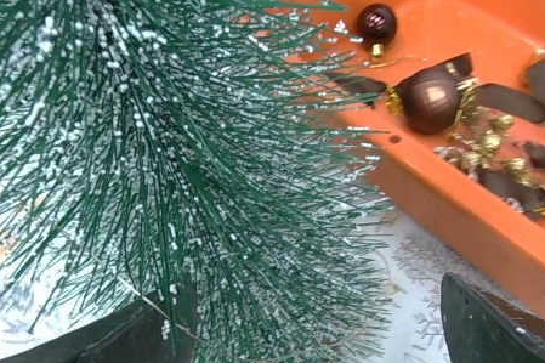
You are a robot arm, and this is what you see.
1. Measuring distance in pixels from the image's bottom edge, which of the dark red bauble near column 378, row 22 or the tree is closer?
the tree
2. If a robot that mixes up left and right were told to grab the one on the left in this view, which of the dark red bauble or the tree would it grab?
the dark red bauble
3. When rendering a z-buffer whose values increase with distance from the camera, which has the smaller value, the tree or the dark red bauble?
the tree
4. Would the claim 'the dark red bauble sits to the left of the tree from the camera's view' be a mistake?
yes
5. Of the statements the dark red bauble is nearer or the tree is nearer, regarding closeness to the lens, which one holds?
the tree is nearer
6. If paint floods the photo upward from the bottom, does the dark red bauble stay clear of it longer than the tree?
yes
